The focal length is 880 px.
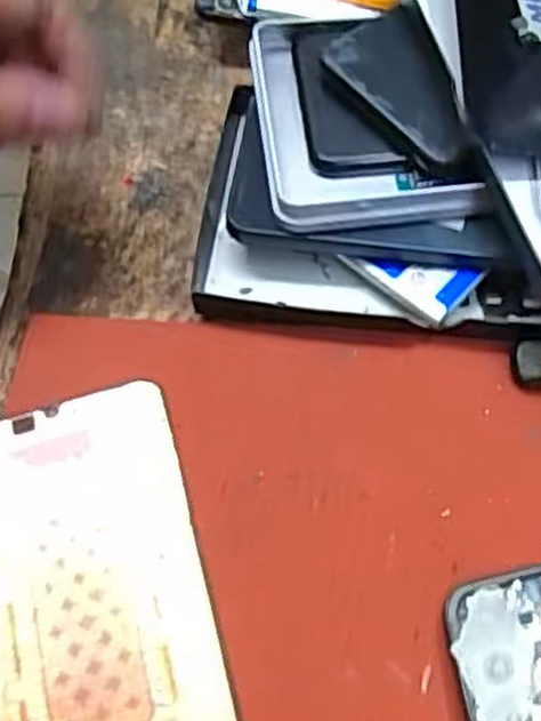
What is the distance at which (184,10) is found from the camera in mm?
402

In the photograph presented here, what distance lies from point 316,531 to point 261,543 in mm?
18

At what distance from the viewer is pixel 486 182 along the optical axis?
1.000 ft

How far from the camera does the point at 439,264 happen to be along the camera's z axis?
320 mm

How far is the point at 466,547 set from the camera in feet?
0.967

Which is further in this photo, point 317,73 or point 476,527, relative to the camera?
point 317,73

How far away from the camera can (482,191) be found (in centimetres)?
31.0

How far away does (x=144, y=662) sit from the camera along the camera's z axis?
0.289 metres

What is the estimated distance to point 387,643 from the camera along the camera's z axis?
0.285 m

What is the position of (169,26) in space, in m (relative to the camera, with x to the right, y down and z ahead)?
(-0.047, -0.155, 0.399)

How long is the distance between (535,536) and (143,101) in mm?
241

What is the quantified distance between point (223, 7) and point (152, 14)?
0.049m

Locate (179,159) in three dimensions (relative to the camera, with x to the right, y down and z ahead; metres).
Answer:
(-0.037, -0.085, 0.367)

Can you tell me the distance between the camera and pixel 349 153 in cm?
32.7

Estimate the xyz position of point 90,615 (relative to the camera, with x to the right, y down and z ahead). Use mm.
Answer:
(-53, 75, 294)

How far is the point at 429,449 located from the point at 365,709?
0.082 meters

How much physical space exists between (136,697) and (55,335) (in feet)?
0.413

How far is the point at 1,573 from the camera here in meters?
0.301

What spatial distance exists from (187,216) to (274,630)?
0.524 ft
